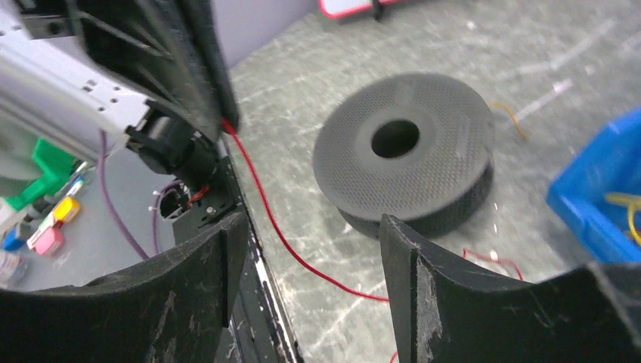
The blue bin @ 604,170 is the target; the vertical direction the dark grey perforated spool @ 415,105 needs to travel in the image is down.
Best lateral move for the gripper to clear the dark grey perforated spool @ 415,105: left.
In the image, the sideways direction away from the blue bin @ 604,170 for the gripper is left.
